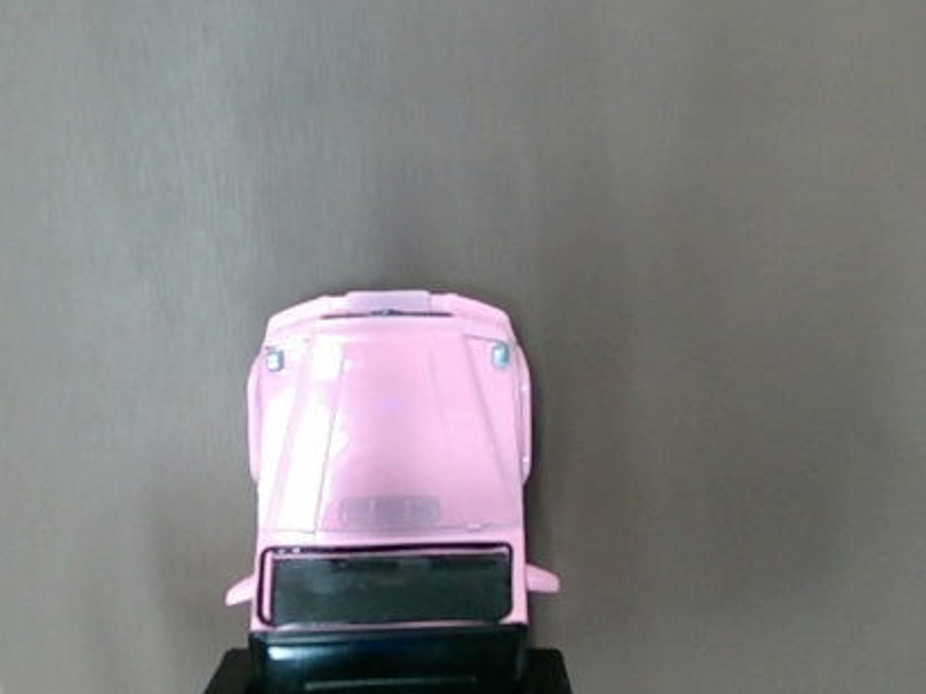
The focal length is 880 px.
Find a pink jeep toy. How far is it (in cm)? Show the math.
Pixel: (386, 393)
Endpoints: (386, 291), (392, 624)
Apparent size = √((392 - 386)² + (624 - 291)²) = 333 px
Actual size ≈ 5.8 cm
Distance = focal length × actual size / apparent size = 880 × 5.8 / 333 = 15.3 cm
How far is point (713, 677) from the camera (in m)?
0.187
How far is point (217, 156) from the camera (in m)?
0.173
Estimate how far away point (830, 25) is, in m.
0.175
